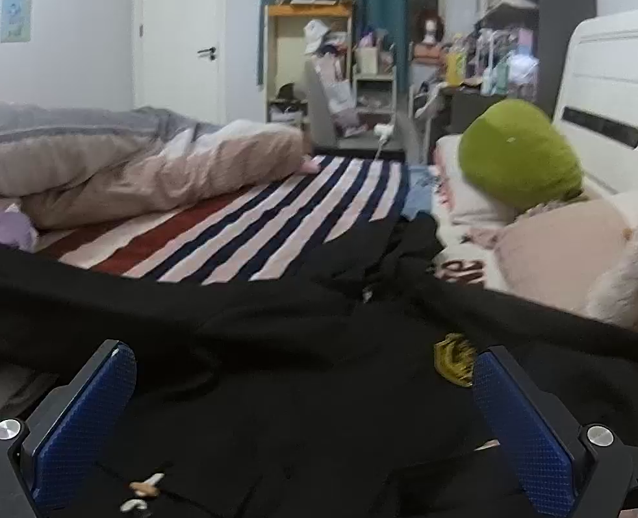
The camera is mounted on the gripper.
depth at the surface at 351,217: 0.917 m
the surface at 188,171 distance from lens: 0.896 m
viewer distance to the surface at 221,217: 0.886 m
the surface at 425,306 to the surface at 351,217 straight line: 0.423 m
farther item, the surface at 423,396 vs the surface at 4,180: The surface at 4,180
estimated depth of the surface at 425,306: 0.533 m
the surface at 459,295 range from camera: 0.495 m
